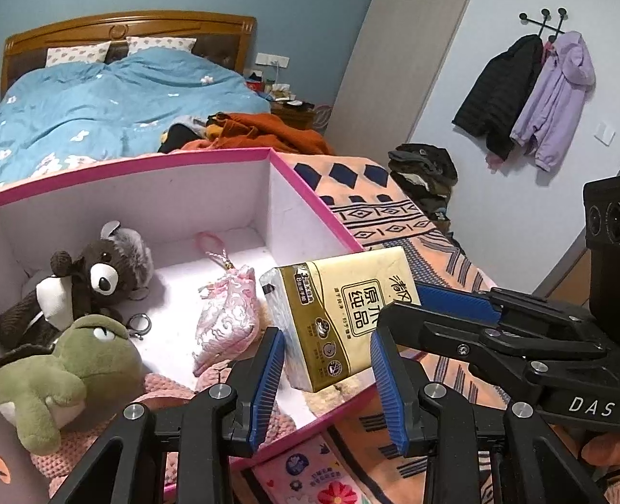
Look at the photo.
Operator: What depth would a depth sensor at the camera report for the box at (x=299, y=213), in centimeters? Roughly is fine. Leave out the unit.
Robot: 26
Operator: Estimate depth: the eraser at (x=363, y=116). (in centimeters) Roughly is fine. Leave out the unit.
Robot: not found
